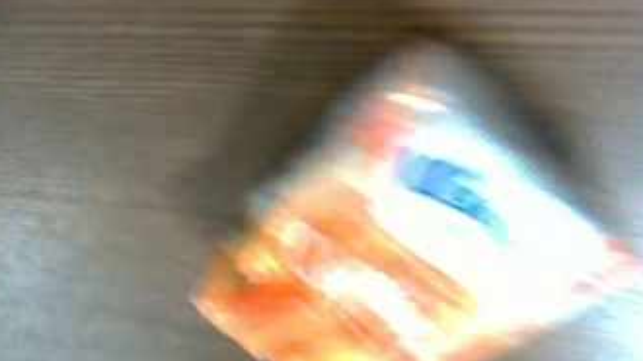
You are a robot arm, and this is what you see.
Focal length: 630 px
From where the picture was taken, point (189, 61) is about 0.141 meters away.
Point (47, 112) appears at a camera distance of 0.153 meters.
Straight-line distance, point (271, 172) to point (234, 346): 0.058 meters.
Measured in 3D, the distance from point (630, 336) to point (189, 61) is 0.119 meters.
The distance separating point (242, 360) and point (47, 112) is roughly 0.087 meters.
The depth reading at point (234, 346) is 0.178 meters.
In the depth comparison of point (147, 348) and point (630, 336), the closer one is point (630, 336).
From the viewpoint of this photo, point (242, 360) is 0.179 meters away.
